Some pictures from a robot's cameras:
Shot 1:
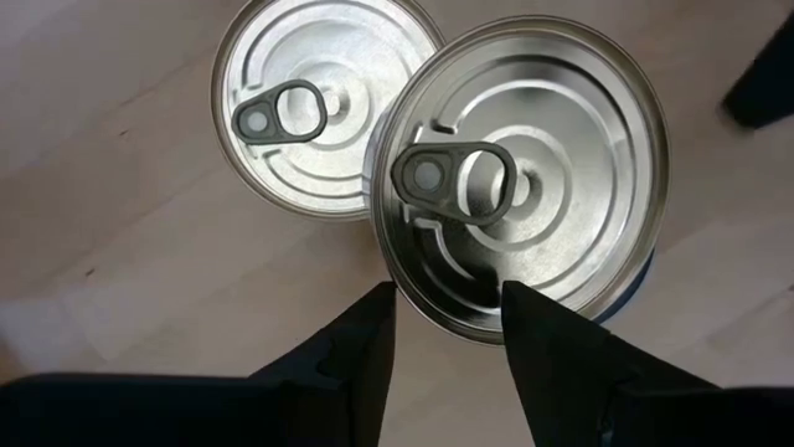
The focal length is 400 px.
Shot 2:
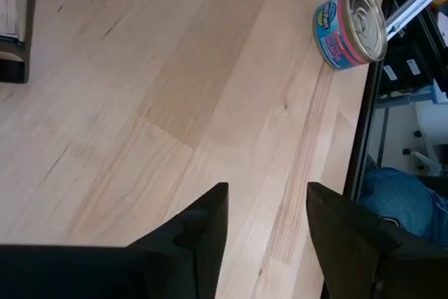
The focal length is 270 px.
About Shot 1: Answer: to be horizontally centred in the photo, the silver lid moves left.
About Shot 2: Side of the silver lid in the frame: right.
